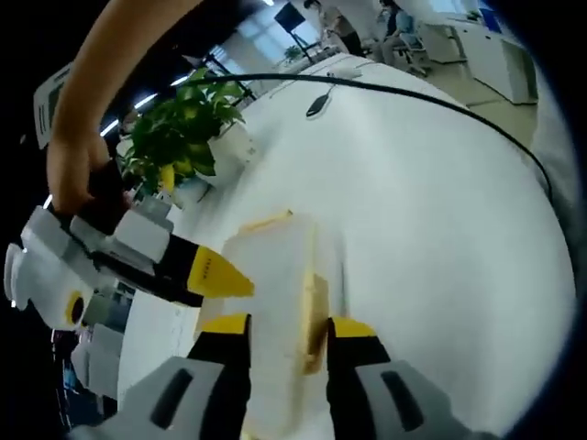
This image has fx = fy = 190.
Depth comparison of the spot at column 321, row 390 and the spot at column 164, row 142: the farther is the spot at column 164, row 142.
The spot at column 450, row 202 appears at a camera distance of 14.4 centimetres.
The spot at column 248, row 143 has a depth from the camera of 44.3 centimetres.
The segment joining the spot at column 392, row 236 and the spot at column 337, row 279 has a length of 6.8 centimetres.
Out of the spot at column 359, row 185 and the spot at column 392, row 236, the one further from the camera is the spot at column 359, row 185.
The direct distance between the spot at column 321, row 390 and the spot at column 450, row 202 works out to 21.1 centimetres.
The photo places the spot at column 337, row 279 at a depth of 18.1 centimetres.
From the spot at column 164, row 142 to the spot at column 359, row 185 it is 40.8 centimetres.
